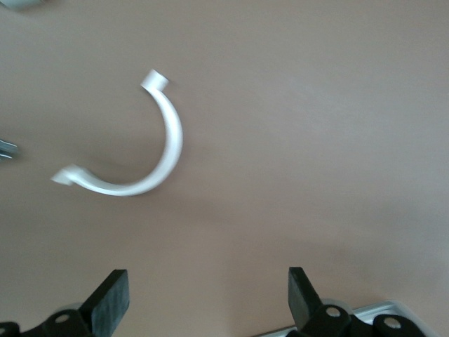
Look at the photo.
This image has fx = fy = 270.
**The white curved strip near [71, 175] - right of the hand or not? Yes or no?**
no

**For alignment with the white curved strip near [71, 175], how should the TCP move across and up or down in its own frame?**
19.6 cm to the left, then 4.0 cm up

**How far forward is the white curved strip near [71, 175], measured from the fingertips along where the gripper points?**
19.7 cm

